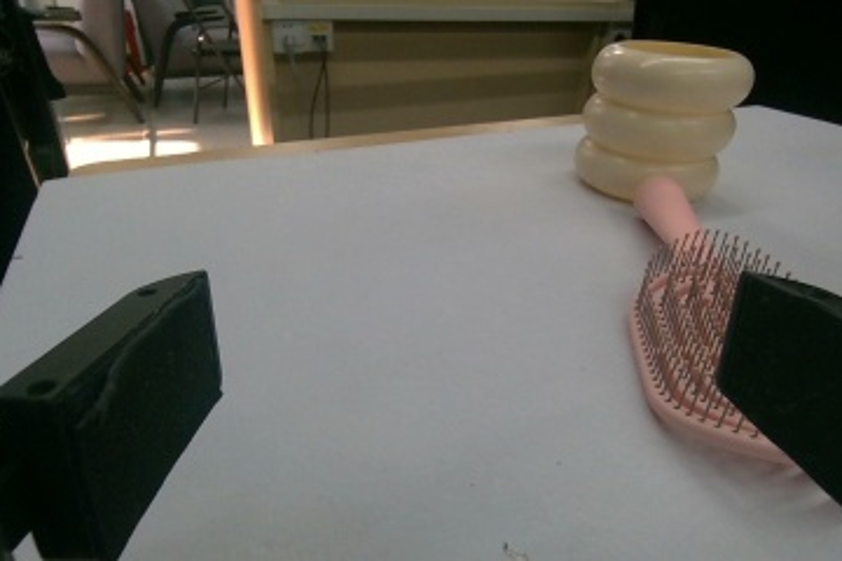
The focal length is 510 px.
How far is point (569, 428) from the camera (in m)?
0.188
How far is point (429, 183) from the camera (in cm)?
39.1
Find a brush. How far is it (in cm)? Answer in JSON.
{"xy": [684, 300], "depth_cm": 24.0}
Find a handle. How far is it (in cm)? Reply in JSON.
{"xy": [663, 206], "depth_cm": 30.9}
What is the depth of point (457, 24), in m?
1.583
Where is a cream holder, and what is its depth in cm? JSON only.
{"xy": [670, 85], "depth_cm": 32.0}
